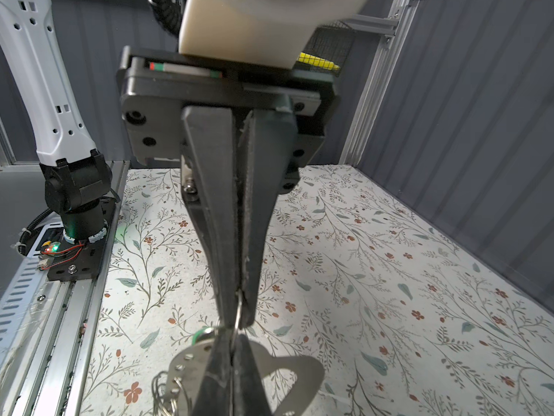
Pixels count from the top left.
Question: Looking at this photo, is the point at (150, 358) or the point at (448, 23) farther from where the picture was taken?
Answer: The point at (448, 23)

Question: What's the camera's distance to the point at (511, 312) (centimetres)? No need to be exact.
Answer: 49 centimetres

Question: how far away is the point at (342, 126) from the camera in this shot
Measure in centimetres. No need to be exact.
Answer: 89 centimetres

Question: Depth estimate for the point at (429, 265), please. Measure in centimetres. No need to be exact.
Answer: 54 centimetres

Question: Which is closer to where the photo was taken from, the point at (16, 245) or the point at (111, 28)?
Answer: The point at (16, 245)

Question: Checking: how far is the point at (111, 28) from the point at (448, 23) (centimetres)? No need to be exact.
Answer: 78 centimetres

